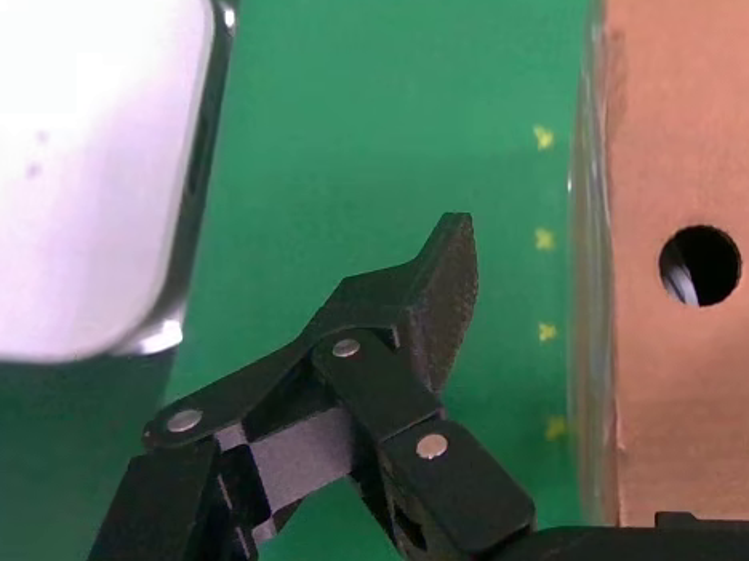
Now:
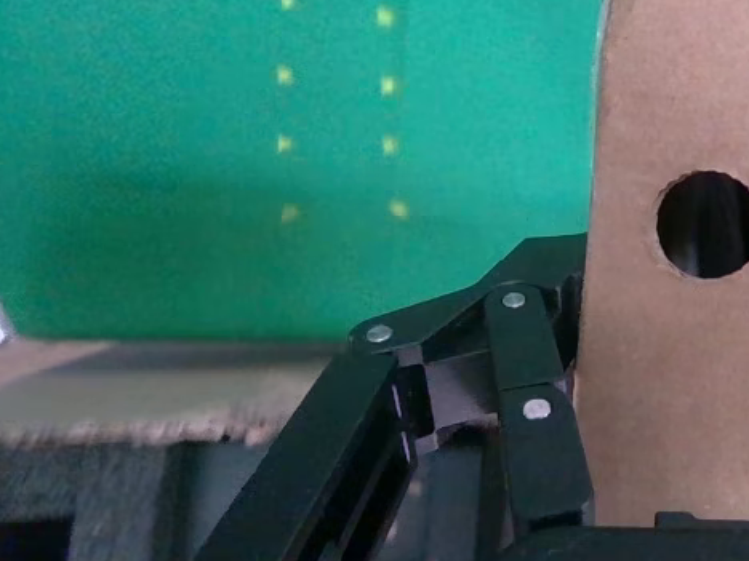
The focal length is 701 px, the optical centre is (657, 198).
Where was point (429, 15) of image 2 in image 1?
hidden
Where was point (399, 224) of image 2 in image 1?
hidden
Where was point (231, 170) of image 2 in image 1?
[468, 385]
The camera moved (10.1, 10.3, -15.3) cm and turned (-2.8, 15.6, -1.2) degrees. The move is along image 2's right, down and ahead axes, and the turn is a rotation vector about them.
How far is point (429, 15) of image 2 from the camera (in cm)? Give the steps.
In image 1: hidden, so can't triangulate
Depth by eye ≈ 55.7 cm
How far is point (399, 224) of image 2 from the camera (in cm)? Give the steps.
In image 1: hidden, so can't triangulate
Depth by eye ≈ 53.5 cm
